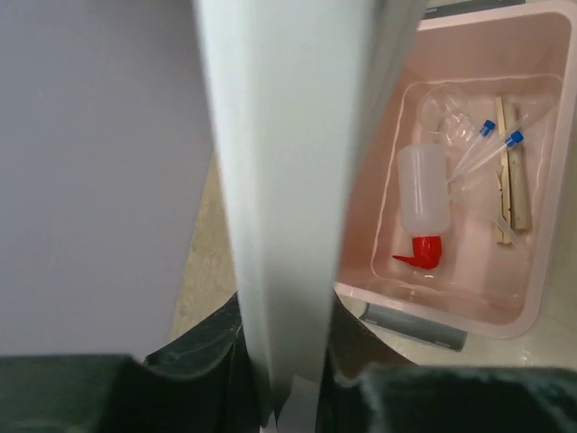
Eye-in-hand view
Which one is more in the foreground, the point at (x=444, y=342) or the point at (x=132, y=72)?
the point at (x=444, y=342)
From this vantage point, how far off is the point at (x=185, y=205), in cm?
roughly 76 cm
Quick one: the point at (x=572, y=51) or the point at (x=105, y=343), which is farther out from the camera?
the point at (x=105, y=343)
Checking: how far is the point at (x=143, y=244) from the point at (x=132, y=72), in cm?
roughly 29 cm
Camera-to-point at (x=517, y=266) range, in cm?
roughly 43 cm
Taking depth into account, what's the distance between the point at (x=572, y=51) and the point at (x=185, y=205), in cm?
roughly 63 cm
